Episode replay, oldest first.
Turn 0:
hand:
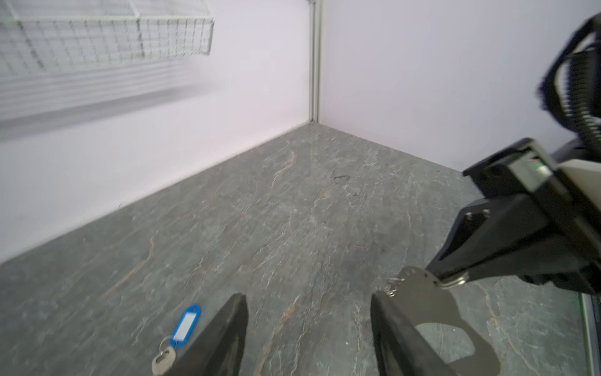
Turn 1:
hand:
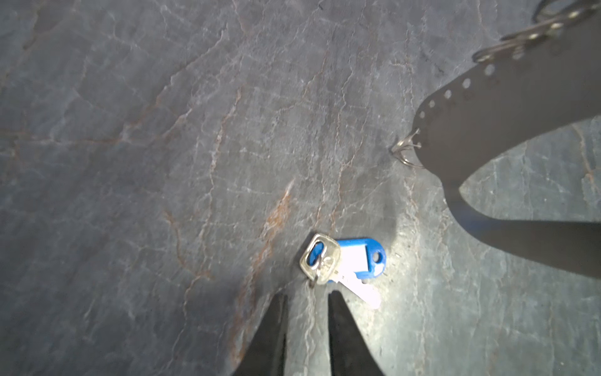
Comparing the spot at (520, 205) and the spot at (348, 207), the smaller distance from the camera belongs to the spot at (348, 207).
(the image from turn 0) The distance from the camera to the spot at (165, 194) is 485 mm.
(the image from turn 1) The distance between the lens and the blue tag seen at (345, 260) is 127 mm.
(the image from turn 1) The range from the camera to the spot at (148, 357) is 104 mm.
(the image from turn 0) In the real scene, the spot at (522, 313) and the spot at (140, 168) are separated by 723 mm, point to point.
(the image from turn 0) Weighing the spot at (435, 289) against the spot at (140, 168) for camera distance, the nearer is the spot at (435, 289).
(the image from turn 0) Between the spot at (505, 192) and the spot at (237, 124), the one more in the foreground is the spot at (505, 192).
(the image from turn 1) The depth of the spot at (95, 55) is 134 mm.
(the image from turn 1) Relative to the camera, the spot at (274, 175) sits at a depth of 136 mm.
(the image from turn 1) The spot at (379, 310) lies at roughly 127 mm from the camera.
